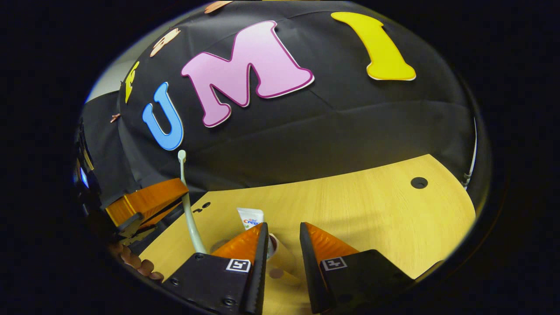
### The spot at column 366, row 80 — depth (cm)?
23.5cm.

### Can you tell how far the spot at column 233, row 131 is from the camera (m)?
0.404m.

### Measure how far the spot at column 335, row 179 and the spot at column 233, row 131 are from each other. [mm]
359mm.

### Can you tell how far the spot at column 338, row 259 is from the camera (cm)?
6.3cm.

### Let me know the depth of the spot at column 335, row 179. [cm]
41.9cm.

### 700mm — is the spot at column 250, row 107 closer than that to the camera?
Yep.

